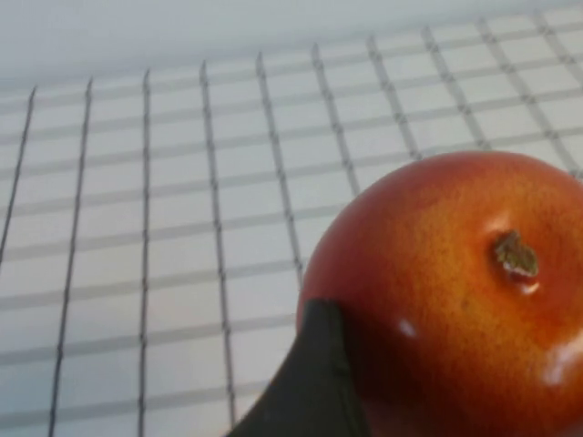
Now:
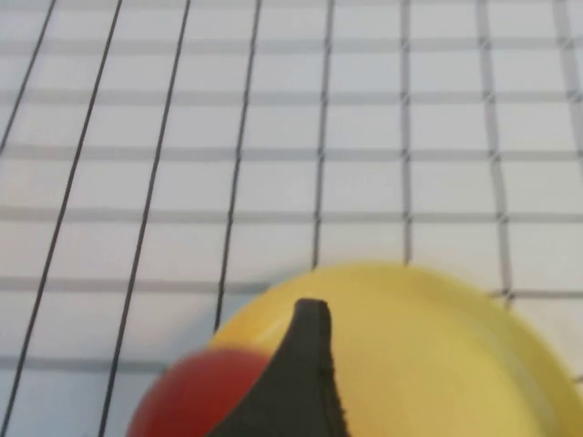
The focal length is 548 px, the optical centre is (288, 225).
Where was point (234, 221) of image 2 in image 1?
[144, 409]
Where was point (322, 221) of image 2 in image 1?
[235, 395]
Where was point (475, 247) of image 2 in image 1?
hidden
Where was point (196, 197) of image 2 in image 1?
[102, 387]
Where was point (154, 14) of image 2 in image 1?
[50, 191]
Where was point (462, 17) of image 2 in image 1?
[347, 158]
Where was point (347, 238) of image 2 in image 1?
hidden
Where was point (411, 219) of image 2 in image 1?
hidden
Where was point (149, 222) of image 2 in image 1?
[55, 425]
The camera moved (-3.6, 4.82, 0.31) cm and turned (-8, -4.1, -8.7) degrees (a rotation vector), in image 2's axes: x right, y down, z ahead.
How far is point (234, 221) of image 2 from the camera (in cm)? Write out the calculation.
Match in image 1: (144, 409)
Lens distortion: small
Corrected for the turn = (144, 409) rotated by (8, 4.1, 8.7) degrees = (170, 306)
Parallax in y = 306 - 221 = 85 px
Pixels from centre = 306 - 225 = 81 px
Depth = (focal length · move down - pixels from centre · move ahead) / parallax = (548 · 4.82 - 81 · 0.31) / 85 = (2641.36 - 25.11) / 85 = 2616.25 / 85 = 30.8 cm
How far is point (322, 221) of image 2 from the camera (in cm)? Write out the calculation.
Match in image 1: (235, 395)
Lens distortion: small
Corrected for the turn = (235, 395) rotated by (8, 4.1, 8.7) degrees = (257, 307)
Parallax in y = 307 - 221 = 86 px
Pixels from centre = 307 - 225 = 82 px
Depth = (focal length · move down - pixels from centre · move ahead) / parallax = (548 · 4.82 - 82 · 0.31) / 86 = (2641.36 - 25.42) / 86 = 2615.94 / 86 = 30.4 cm
